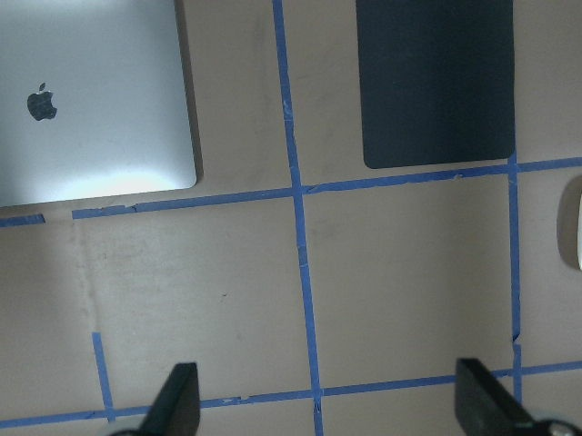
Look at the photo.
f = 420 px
Q1. Please tell me the depth of pixel 96,389 as seen from the camera. Roughly is fine.
A1. The distance from the camera to pixel 96,389 is 20 inches.

Q2. distance from camera to pixel 557,63? Roughly is fine.
A2. Pixel 557,63 lies at roughly 18 inches from the camera.

Q3. What's the camera depth reading for pixel 508,193? Roughly is fine.
A3. Looking through the camera, pixel 508,193 is about 18 inches away.

Q4. How far is pixel 441,393 from where the picture was taken? Roughly is fine.
A4. Pixel 441,393 appears at a camera distance of 20 inches.

